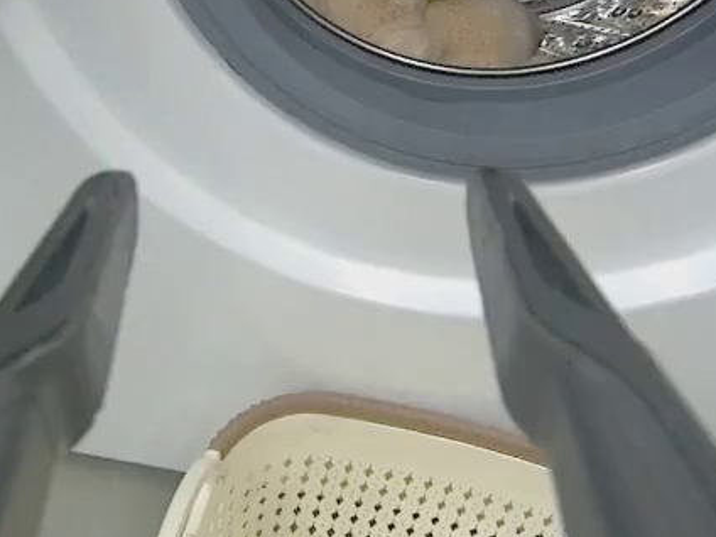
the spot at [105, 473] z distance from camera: 61.5 centimeters.
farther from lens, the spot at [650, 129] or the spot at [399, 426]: The spot at [399, 426].
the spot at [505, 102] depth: 44.9 centimeters.
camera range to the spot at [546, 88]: 45.2 centimeters.
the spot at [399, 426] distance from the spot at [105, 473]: 23.4 centimeters.
